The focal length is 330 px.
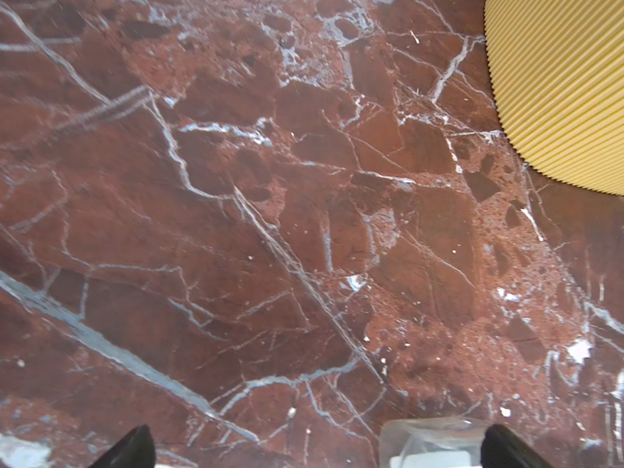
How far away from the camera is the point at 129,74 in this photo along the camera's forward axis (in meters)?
0.215

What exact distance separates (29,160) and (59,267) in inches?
2.34

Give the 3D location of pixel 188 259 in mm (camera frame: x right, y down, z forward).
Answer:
(-69, 14, 189)

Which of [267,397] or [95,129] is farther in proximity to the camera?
[95,129]

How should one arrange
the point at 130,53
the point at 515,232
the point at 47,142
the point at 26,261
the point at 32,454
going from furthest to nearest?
the point at 515,232
the point at 130,53
the point at 47,142
the point at 26,261
the point at 32,454

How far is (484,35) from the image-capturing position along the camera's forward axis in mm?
304

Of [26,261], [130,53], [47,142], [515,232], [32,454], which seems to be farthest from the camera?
[515,232]

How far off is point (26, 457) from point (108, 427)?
0.033 m

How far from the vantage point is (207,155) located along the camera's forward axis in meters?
0.210

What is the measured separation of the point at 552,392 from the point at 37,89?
36.5cm

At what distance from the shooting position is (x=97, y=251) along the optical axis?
0.590 ft

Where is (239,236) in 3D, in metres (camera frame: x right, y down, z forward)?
(-0.043, 0.002, 0.199)

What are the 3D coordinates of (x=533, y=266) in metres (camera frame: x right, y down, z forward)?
(0.164, 0.023, 0.242)

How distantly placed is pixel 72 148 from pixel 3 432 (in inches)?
5.36

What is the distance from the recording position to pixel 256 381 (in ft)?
0.581

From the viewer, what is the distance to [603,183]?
0.863 feet

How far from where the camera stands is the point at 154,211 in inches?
7.60

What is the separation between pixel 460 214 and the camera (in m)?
0.241

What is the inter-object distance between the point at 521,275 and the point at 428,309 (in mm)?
82

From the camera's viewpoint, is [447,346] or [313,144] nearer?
[447,346]

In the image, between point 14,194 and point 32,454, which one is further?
point 14,194

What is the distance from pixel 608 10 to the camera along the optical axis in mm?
195

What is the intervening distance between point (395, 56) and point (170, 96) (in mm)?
173
